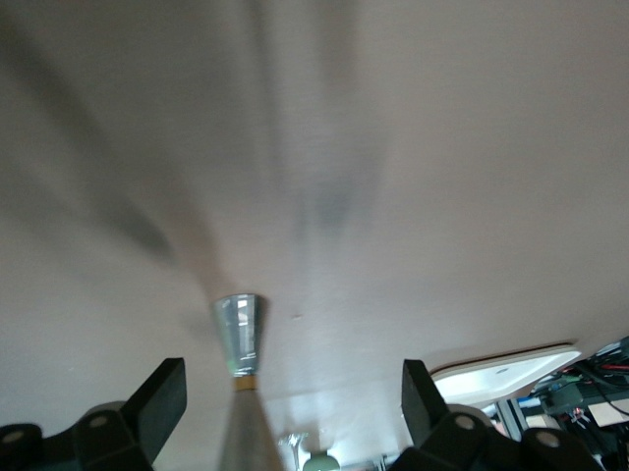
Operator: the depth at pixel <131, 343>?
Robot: The distance between the lens and pixel <131, 343> is 11.0 in.
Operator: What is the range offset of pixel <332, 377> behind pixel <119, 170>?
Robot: Measured from the camera, pixel <332, 377> sits behind pixel <119, 170> by 12.1 in.
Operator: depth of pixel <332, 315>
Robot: Along the camera's viewing axis, pixel <332, 315> is 11.8 in out.
